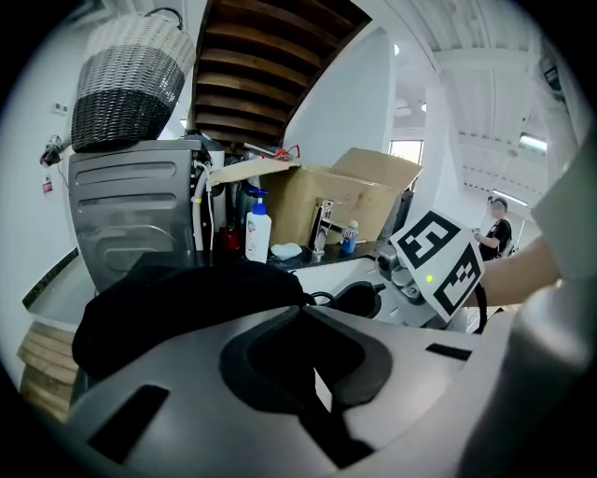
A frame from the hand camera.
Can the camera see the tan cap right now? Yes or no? No
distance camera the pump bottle About 0.300 meters
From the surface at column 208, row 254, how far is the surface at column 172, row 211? About 0.199 meters
